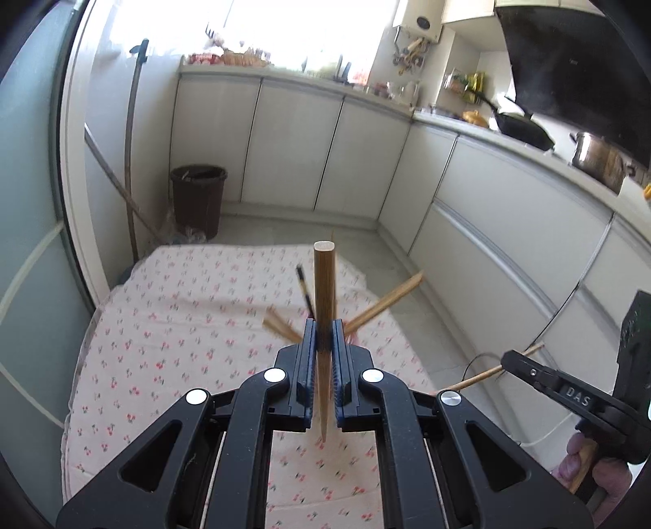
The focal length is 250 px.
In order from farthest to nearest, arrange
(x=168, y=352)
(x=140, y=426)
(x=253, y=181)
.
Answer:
1. (x=253, y=181)
2. (x=168, y=352)
3. (x=140, y=426)

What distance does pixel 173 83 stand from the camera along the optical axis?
0.731 meters

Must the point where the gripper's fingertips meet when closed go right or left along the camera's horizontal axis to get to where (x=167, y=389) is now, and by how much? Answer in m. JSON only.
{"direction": "left", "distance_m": 0.230}

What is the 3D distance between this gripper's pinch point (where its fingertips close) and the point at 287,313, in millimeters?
352

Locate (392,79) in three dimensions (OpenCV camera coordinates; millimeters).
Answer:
(492, -1357, 1415)

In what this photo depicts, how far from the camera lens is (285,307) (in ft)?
1.577

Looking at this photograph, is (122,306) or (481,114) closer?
(122,306)

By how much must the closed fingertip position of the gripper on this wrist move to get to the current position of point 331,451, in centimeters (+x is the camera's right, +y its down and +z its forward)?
(0.8, 22.1, 14.7)

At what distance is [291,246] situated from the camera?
0.667 m

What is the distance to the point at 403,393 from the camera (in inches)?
2.67

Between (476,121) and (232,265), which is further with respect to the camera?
(476,121)

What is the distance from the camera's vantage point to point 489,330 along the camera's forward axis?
2.332ft

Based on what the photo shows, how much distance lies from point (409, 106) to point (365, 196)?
0.682 m

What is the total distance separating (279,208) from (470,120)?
1242 millimetres

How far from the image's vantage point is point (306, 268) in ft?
1.982

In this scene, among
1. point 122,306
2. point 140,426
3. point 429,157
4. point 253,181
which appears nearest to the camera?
point 140,426

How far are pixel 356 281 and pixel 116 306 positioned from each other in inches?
21.41

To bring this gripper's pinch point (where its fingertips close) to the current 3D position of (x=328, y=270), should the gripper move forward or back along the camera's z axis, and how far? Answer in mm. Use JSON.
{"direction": "back", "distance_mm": 23}

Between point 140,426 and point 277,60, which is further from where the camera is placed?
point 277,60

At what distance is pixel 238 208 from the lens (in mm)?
1259

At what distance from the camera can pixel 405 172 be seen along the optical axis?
1.225m

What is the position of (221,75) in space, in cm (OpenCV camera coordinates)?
(-46.9, -85.4, 81.5)

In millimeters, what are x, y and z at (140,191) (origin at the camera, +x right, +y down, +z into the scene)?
(-700, -280, 731)

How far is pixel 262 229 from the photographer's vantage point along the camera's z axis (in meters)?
1.251

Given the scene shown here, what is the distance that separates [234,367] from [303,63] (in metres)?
1.748

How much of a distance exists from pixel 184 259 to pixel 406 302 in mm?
881

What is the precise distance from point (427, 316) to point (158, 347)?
97.9cm
